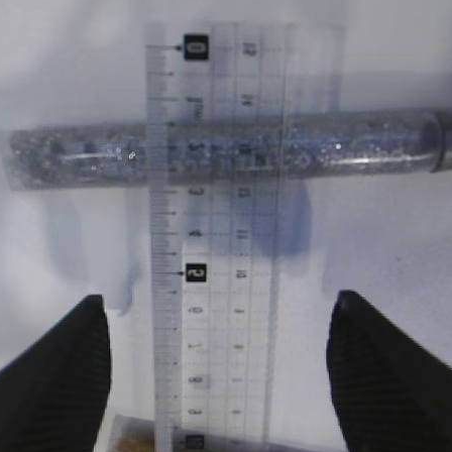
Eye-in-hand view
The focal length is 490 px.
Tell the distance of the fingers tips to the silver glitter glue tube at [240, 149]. 0.039 m
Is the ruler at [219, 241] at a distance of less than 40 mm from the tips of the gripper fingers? Yes
